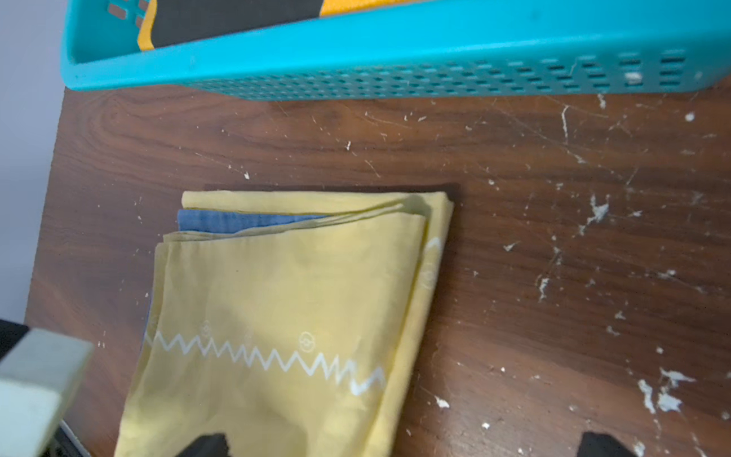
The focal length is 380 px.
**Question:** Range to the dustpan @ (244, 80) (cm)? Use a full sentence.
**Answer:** This photo doesn't show any dustpan.

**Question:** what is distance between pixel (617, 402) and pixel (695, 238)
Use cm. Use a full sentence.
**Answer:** Pixel (617, 402) and pixel (695, 238) sit about 6.6 centimeters from each other.

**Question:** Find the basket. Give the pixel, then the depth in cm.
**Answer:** (472, 32), 8.5 centimeters

